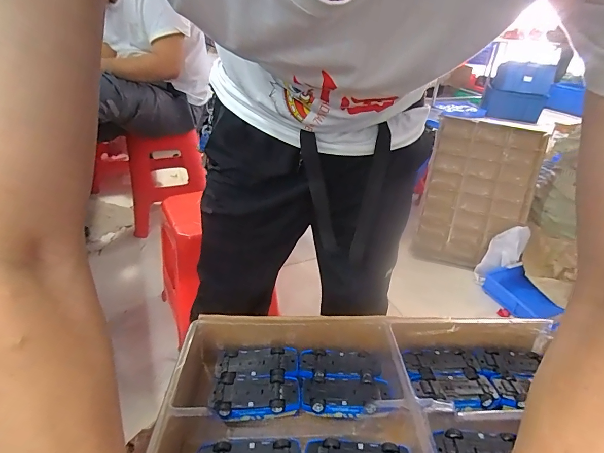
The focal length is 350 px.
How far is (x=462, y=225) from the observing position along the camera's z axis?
161.0 centimetres

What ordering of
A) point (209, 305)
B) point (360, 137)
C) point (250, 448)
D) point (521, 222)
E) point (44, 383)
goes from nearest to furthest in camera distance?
point (44, 383) → point (250, 448) → point (360, 137) → point (209, 305) → point (521, 222)

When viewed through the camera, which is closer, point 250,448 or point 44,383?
point 44,383

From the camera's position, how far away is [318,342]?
0.592 metres

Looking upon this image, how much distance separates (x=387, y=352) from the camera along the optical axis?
569 mm

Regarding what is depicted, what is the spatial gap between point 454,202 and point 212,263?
1.294m

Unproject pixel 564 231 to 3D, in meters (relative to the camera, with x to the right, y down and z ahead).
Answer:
(1.125, 0.021, 1.452)

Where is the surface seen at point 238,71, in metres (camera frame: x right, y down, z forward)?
(-0.084, -0.204, 0.462)

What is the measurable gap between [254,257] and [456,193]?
4.039 ft

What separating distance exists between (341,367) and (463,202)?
1.307m

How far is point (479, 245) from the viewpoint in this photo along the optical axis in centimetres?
160.9

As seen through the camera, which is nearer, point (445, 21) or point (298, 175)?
point (445, 21)

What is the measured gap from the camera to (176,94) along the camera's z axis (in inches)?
55.98

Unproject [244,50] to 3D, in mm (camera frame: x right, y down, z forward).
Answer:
(-41, -128, 255)

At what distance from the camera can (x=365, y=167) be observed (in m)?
0.542

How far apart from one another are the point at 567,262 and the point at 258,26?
1711mm

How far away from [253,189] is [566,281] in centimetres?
144.9

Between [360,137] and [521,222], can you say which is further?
[521,222]

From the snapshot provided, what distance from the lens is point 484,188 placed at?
1.580m

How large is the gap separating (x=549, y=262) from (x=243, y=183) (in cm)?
155.8

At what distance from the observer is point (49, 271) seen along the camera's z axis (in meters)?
0.230

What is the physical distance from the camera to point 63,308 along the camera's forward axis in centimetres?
23.2

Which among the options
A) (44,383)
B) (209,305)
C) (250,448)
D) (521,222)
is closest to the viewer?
(44,383)
